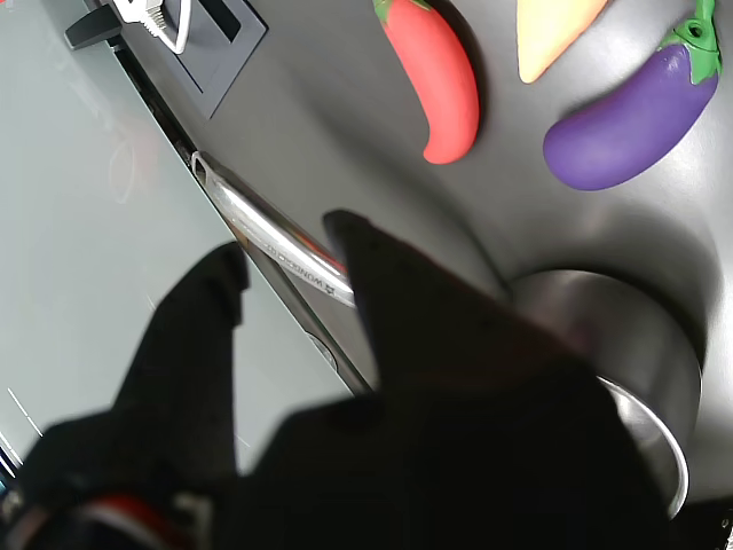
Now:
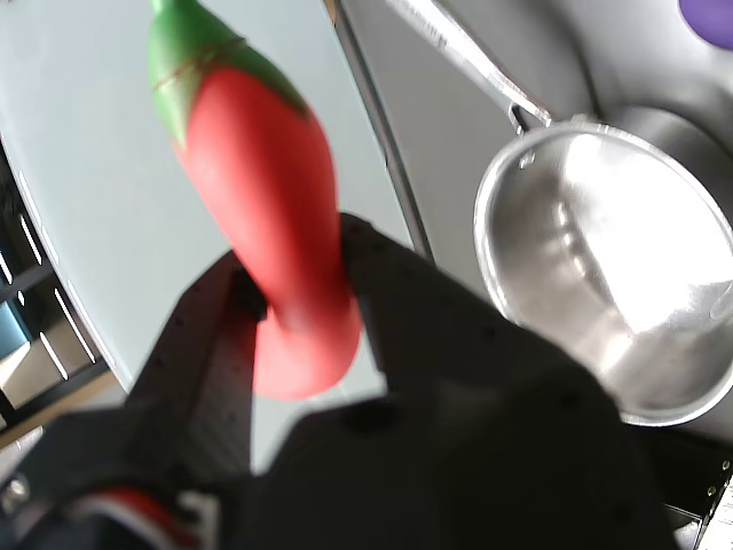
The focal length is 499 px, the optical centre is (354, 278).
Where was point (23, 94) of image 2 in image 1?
out of view
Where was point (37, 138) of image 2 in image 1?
[16, 418]
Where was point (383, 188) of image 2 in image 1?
[338, 388]
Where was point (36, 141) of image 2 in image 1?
[16, 421]
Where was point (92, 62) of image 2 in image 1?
[40, 342]
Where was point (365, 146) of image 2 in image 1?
[309, 355]
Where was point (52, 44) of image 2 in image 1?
out of view
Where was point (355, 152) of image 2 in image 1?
[302, 365]
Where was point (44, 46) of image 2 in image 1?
out of view
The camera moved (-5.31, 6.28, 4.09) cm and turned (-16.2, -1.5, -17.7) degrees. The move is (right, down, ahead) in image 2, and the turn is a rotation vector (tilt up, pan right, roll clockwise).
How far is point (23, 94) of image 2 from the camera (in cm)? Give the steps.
In image 1: out of view, so can't triangulate
Depth by eye ≈ 39.3 cm
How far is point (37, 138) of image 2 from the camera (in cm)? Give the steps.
In image 1: (16, 418)
Lens distortion: too large to triangulate
Depth by eye ≈ 41.8 cm
